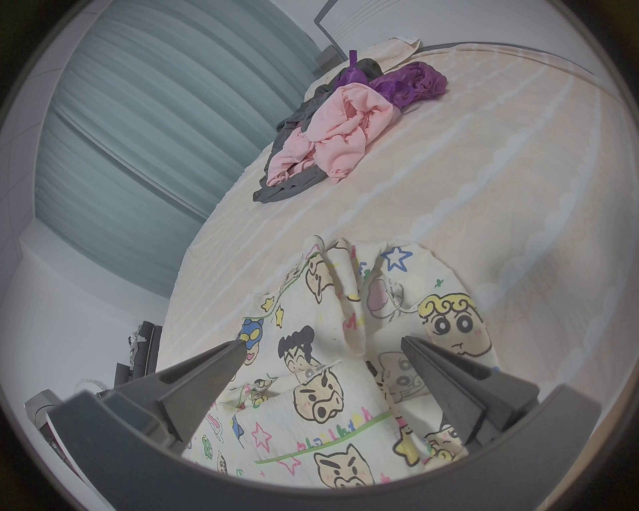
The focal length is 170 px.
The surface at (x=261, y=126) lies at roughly 112.7 cm from the camera.
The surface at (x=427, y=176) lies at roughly 15.5 cm from the camera.
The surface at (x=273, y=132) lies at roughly 118.9 cm from the camera.
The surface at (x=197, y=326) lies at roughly 37.7 cm from the camera.
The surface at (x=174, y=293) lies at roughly 92.0 cm from the camera.
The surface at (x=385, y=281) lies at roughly 13.6 cm from the camera.
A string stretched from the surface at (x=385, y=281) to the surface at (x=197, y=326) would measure 47.8 cm.
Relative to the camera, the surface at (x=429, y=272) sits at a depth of 10.6 cm.
